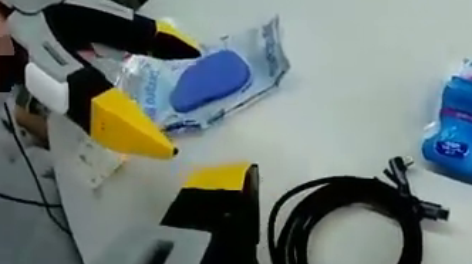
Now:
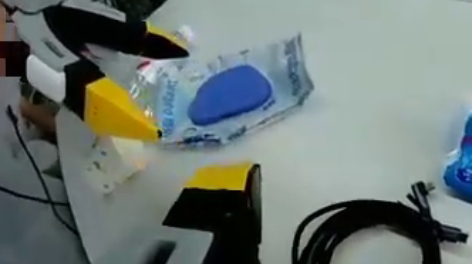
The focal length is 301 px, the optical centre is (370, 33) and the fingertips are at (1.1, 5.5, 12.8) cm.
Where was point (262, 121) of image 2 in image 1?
[240, 103]
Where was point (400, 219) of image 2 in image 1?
[378, 196]
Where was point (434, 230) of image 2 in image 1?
[413, 207]
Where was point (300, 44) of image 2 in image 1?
[277, 26]
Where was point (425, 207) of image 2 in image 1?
[404, 183]
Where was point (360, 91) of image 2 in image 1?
[337, 68]
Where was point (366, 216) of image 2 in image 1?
[342, 194]
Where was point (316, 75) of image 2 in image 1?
[292, 55]
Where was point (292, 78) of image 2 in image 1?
[269, 60]
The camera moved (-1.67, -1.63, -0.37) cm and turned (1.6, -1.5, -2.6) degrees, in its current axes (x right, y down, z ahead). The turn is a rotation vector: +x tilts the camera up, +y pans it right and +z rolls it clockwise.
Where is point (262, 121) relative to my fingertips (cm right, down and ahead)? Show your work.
In image 1: (240, 103)
Lens distortion: too large to triangulate
Estimated depth ≈ 28.4 cm
Right of the camera ≈ -11.0 cm
Down from the camera ≈ 8.9 cm
From the fingertips = (right, down, depth) − fingertips = (-11.0, 8.9, 28.4) − (1.1, 5.5, 12.8) = (-12.1, 3.4, 15.6) cm
Is that point where the fingertips would close? no
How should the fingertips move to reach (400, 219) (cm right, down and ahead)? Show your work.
In image 1: (378, 196)
Lens distortion: too large to triangulate
Estimated depth ≈ 18.5 cm
Right of the camera ≈ 2.2 cm
Down from the camera ≈ 13.3 cm
From the fingertips = (right, down, depth) − fingertips = (2.2, 13.3, 18.5) − (1.1, 5.5, 12.8) = (1.1, 7.8, 5.7) cm
Is that point where the fingertips would close? no
